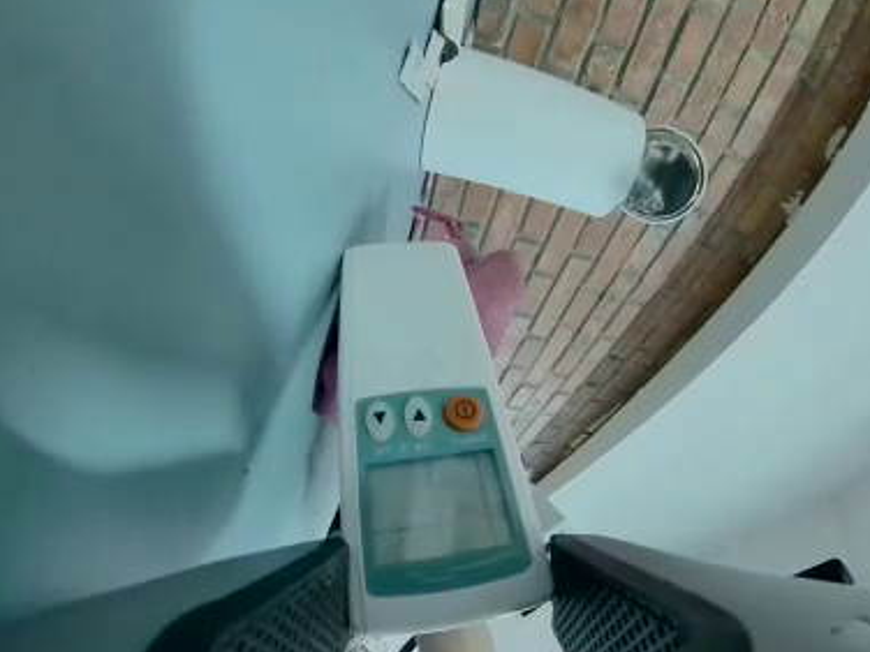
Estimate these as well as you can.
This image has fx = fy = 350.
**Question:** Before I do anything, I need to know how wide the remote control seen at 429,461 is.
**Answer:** ~0.051 metres

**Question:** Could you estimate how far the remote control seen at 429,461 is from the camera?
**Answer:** ~0.100 metres

